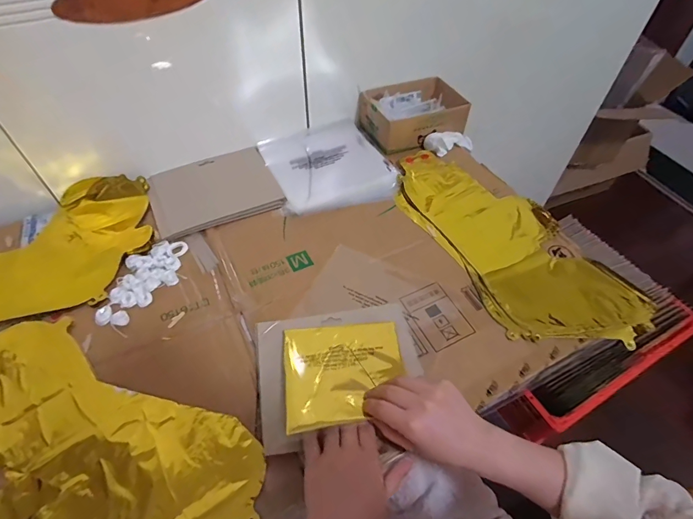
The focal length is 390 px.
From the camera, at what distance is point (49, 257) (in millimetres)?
584

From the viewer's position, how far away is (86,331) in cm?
50.1

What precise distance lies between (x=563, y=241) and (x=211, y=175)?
0.61 meters

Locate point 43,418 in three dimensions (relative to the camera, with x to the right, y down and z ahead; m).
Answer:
(-0.339, 0.178, 0.432)

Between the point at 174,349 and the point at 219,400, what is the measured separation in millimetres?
96

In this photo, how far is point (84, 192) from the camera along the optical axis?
2.194 ft

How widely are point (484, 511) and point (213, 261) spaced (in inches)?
20.24

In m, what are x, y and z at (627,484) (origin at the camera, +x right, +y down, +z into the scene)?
(0.260, 0.208, 0.357)

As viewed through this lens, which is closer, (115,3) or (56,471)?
(56,471)

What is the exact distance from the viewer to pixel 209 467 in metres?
0.41

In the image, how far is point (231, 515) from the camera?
0.38m

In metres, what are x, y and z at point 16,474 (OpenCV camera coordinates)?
(-0.338, 0.221, 0.396)

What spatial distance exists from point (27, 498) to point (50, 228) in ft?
1.36

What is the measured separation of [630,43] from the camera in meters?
1.05

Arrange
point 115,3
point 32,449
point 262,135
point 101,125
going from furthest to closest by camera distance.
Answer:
point 262,135 → point 101,125 → point 115,3 → point 32,449

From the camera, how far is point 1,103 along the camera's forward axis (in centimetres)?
52.5

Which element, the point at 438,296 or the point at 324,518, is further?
the point at 438,296

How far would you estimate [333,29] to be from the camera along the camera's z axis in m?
0.69

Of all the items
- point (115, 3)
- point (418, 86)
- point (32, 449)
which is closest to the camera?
point (32, 449)

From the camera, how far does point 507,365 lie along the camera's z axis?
495 mm

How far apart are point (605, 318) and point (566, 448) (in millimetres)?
237

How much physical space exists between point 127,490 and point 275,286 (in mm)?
282

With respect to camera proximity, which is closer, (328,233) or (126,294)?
(126,294)
